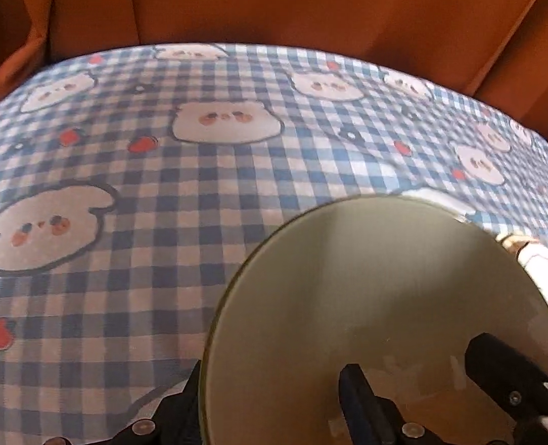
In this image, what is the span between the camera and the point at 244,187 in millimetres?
235

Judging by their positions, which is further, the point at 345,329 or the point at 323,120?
the point at 323,120

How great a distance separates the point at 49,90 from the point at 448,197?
48.2 centimetres

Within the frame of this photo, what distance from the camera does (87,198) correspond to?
0.204 meters

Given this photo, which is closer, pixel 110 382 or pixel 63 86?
pixel 110 382

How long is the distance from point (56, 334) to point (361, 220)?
6.84 inches

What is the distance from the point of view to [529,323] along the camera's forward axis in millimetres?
83

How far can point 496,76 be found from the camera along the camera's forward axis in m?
0.476

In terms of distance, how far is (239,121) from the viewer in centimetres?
28.6

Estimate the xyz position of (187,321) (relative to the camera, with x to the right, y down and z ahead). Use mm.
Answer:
(-49, 55, 165)

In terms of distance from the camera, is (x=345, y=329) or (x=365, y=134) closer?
(x=345, y=329)

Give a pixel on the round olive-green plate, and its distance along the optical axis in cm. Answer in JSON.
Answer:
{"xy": [378, 319], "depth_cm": 11.7}

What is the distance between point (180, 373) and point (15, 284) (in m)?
0.132

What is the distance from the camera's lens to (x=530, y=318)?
83 mm

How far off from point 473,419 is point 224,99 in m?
0.332

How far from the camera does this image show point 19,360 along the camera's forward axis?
0.412 ft

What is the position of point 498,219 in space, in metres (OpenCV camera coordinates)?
(0.254, -0.018, 0.289)

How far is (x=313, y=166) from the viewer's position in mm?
266
